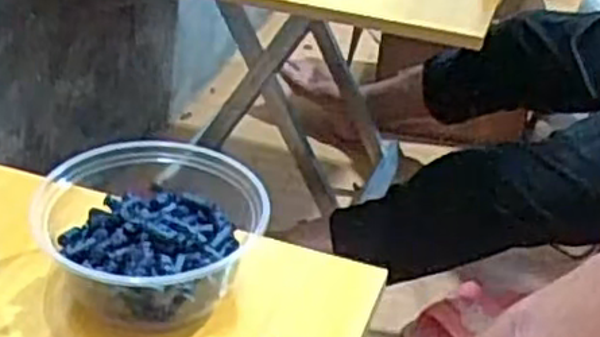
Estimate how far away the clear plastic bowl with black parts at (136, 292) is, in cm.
52.8
